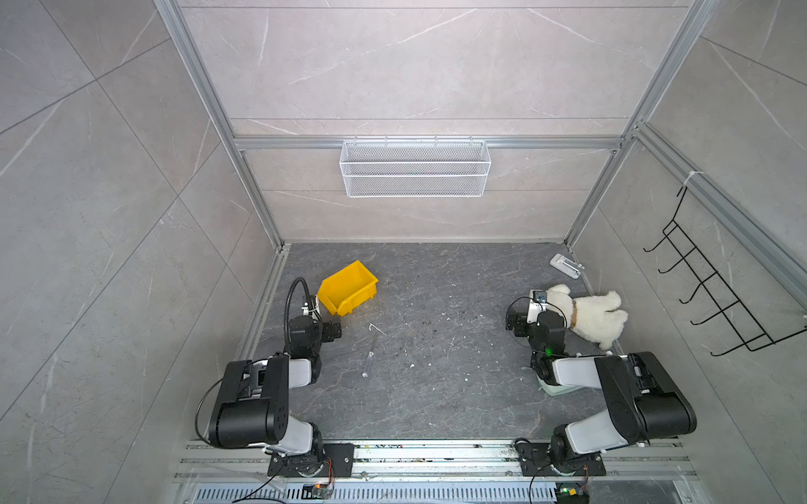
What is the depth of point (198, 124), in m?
0.817
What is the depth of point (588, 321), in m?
0.919
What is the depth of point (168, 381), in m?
0.721
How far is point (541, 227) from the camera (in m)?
1.231
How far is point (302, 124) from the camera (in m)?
0.911
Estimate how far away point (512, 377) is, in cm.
88.9
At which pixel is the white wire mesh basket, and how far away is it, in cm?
(386, 171), 102.9 cm
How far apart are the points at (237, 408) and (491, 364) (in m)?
0.685
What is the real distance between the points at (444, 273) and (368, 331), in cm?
35.4
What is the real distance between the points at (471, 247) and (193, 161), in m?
0.932
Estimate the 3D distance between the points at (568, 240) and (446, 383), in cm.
79.8
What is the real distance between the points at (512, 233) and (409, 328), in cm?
59.3
